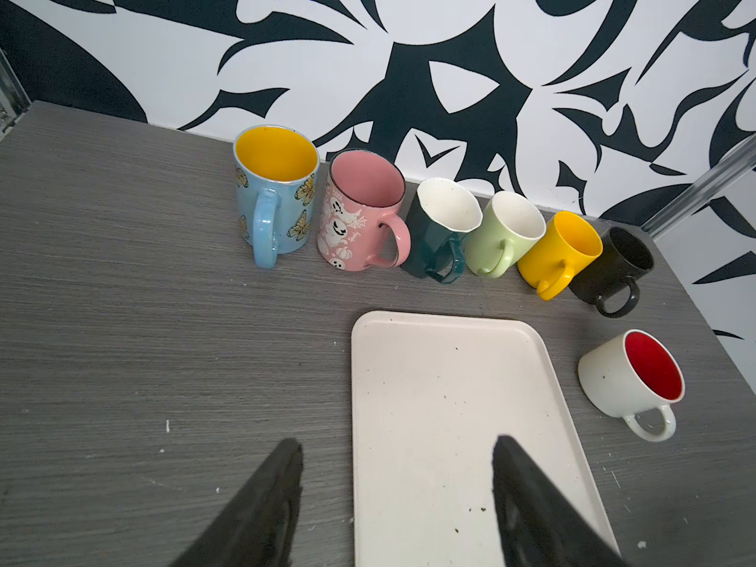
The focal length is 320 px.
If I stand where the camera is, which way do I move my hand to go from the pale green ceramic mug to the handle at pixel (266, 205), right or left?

Left

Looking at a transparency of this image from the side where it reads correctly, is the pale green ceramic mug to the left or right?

Right

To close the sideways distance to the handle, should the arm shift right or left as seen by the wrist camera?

Left

